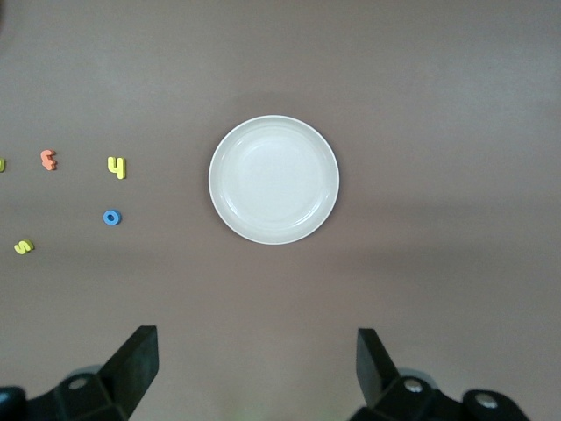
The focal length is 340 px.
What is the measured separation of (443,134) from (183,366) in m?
0.60

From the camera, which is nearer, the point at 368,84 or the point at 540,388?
the point at 368,84

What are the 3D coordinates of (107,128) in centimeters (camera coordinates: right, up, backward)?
(-27.1, 12.9, -52.1)

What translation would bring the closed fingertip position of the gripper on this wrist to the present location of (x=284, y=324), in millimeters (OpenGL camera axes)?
(14, -140, -436)

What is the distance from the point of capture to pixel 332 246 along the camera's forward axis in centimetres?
56.5

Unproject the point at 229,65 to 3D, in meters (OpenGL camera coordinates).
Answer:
(-0.079, 0.217, -0.499)

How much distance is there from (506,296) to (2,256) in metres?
0.87

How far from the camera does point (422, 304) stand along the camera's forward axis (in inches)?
23.18

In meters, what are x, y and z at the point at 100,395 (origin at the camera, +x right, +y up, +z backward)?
(-0.056, -0.056, -0.103)

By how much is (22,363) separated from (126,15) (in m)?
0.63

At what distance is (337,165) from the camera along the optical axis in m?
0.53

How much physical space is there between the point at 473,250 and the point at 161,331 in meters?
0.56

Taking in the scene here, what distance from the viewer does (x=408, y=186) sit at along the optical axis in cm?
54.1

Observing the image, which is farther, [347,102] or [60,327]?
[60,327]

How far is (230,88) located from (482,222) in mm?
458

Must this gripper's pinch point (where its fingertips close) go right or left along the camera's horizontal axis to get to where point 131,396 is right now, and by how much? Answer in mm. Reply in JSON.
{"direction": "left", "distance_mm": 45}

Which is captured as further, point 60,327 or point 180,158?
point 60,327

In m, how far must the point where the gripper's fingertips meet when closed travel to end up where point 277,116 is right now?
0.38

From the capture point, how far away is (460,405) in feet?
0.33

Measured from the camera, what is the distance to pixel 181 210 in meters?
0.55

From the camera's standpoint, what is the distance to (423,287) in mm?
581

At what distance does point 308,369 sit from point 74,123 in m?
0.57

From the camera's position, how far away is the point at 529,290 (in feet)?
1.91

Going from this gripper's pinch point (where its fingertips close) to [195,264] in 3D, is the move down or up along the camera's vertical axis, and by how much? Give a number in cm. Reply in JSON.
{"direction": "down", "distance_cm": 2.9}

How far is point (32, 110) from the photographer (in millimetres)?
515
